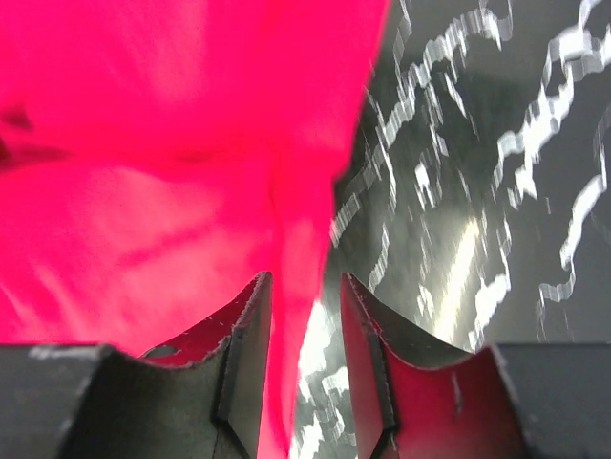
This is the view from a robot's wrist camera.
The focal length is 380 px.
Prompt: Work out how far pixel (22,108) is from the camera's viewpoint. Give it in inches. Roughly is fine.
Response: 7 inches, roughly.

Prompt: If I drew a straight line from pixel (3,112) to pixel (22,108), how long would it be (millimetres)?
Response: About 11 millimetres apart.

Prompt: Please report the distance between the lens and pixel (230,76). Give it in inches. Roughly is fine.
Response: Somewhere near 7 inches.

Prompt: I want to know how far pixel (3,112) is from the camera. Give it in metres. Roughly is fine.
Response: Estimated at 0.19 metres.

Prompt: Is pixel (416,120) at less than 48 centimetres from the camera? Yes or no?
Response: Yes.

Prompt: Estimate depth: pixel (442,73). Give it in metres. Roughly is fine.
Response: 0.19 metres from the camera.

